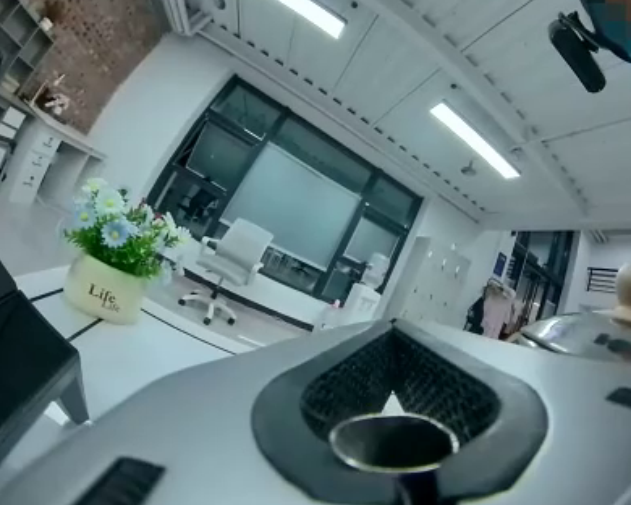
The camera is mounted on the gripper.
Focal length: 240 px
- is the camera less than 0.9 m away from point column 188, row 25
= No
- Find the real distance, not the image one, between point column 410, row 140 and point column 578, row 141. Report lengths in m. Digits only.
= 2.12
- From where this photo was taken, how far away is point column 465, row 106? Report lengths in m. Digits only.
= 1.78
- Give me the depth of point column 578, row 141. Report lengths in m. Digits only.
= 1.22
- the depth at point column 173, row 300? Report lengths in m. Digits only.
= 2.38
- how about point column 499, row 246, is it farther than 2 m from the camera
= Yes
